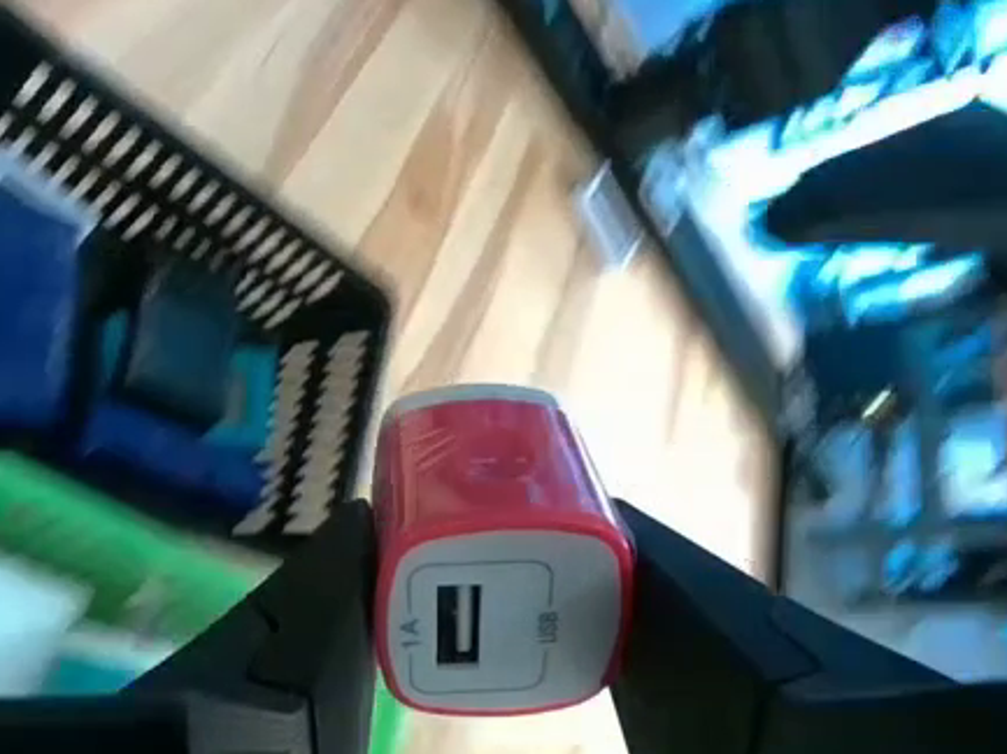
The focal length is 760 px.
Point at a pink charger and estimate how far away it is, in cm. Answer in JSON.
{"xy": [508, 557], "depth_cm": 8.2}
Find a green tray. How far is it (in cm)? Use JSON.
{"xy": [17, 503], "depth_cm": 17.6}
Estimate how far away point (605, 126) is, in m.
0.528
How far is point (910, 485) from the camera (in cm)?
325.1
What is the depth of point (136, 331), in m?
0.227
